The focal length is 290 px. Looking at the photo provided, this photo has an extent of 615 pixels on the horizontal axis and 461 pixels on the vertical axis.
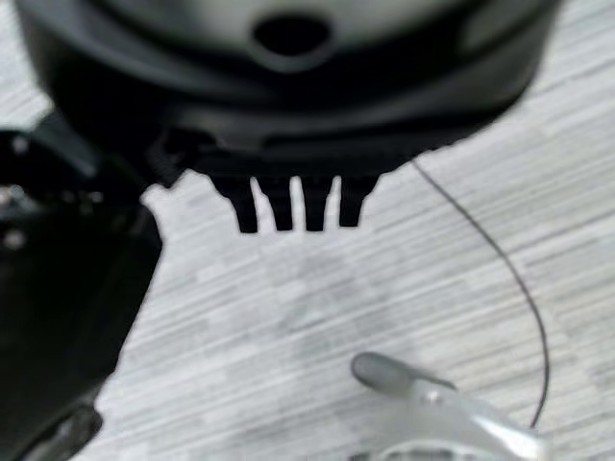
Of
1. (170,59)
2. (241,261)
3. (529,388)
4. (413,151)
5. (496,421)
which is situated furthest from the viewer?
(241,261)

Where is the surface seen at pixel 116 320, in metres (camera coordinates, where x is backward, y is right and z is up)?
(-0.066, -0.043, -0.018)

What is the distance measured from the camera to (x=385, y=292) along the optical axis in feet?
1.966

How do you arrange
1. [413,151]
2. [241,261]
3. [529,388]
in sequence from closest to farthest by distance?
[413,151] → [529,388] → [241,261]

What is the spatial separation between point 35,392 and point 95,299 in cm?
2.1

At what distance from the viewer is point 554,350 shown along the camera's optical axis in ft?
1.723

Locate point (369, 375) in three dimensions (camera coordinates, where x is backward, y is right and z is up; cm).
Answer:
(-53.6, 11.6, -24.9)

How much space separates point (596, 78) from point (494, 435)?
72.3cm

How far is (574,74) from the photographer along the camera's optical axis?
23.36 inches

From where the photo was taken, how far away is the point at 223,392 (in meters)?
0.675

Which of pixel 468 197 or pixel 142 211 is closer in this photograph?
pixel 142 211

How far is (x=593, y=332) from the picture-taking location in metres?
0.513

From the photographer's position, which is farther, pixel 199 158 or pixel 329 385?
pixel 329 385

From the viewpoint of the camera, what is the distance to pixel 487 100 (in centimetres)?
6.4

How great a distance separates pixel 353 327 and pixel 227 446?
1.288ft

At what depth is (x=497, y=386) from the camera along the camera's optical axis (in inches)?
20.35

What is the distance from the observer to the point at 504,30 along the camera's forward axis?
0.175ft

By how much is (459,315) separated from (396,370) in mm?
168

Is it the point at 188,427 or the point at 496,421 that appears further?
the point at 188,427

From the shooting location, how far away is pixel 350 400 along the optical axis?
0.578m

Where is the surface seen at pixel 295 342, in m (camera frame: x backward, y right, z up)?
(-0.639, -0.025, -0.226)

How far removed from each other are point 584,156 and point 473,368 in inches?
18.37

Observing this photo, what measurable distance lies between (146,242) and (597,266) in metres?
0.734
